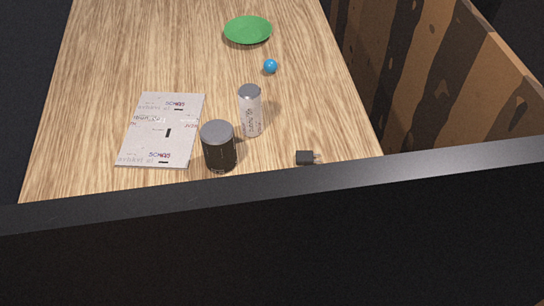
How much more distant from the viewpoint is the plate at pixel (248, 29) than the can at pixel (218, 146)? The plate at pixel (248, 29) sits 0.424 metres further back.
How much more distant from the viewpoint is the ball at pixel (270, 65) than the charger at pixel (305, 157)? The ball at pixel (270, 65) sits 0.184 metres further back.
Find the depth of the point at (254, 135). Estimated at 0.992 metres.
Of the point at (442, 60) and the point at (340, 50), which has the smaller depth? The point at (442, 60) is closer.
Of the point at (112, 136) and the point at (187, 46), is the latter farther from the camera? yes
